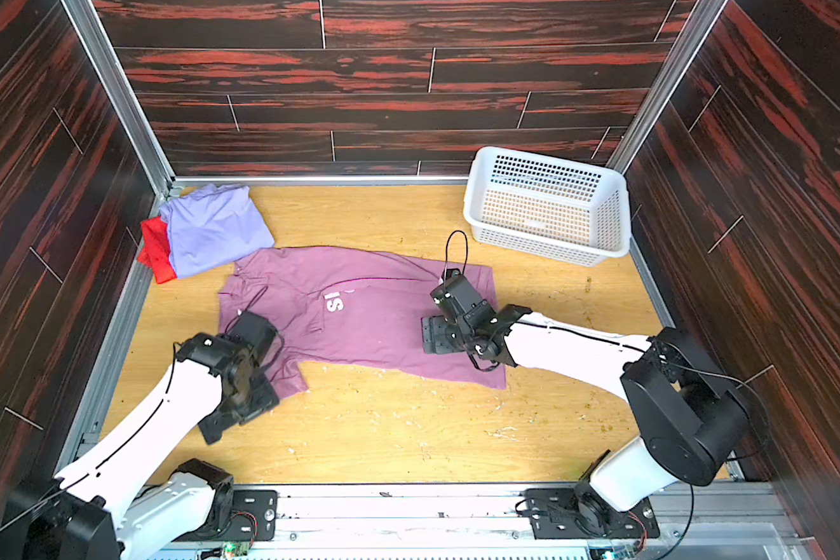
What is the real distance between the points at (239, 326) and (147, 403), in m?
0.186
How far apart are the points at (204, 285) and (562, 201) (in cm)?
88.3
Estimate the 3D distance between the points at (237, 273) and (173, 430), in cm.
52.7
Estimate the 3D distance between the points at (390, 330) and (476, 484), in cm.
31.2
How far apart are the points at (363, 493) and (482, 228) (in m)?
0.574
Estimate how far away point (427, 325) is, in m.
0.845
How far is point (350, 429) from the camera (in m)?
0.845
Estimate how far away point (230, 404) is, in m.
0.659
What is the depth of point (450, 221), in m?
1.150
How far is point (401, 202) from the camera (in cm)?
118.4
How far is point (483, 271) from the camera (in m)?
1.037
